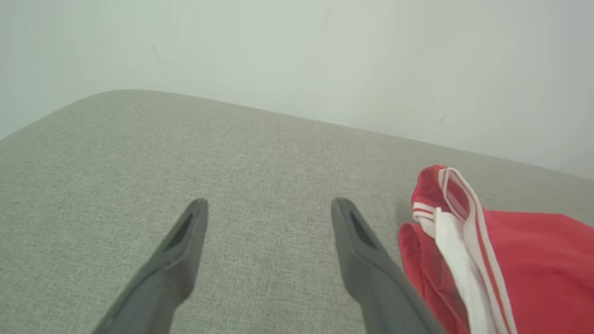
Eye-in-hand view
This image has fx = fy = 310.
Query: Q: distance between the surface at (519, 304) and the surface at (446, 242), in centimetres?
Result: 5.5 centimetres.
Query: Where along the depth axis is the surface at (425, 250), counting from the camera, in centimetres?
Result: 22.5 centimetres.
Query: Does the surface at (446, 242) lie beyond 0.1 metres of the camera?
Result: Yes.
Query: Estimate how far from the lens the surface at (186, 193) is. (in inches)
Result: 10.1 inches.
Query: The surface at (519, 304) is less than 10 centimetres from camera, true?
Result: No.
